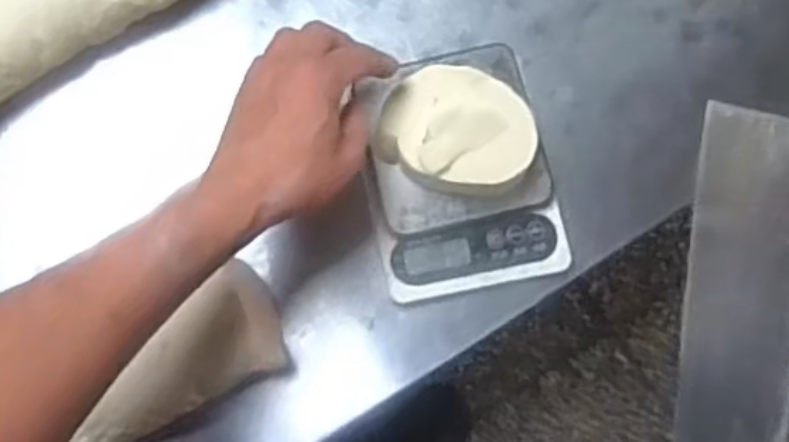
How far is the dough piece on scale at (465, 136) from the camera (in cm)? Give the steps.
Edge pixels: (371, 134), (538, 133)
True span ≈ 11.5 cm
Span in the image = √((538 - 371)² + (134 - 133)²) = 167 px
Focal length ≈ 890 px
Distance = focal length × true span / span in the image = 890 × 11.5 / 167 = 61.3 cm
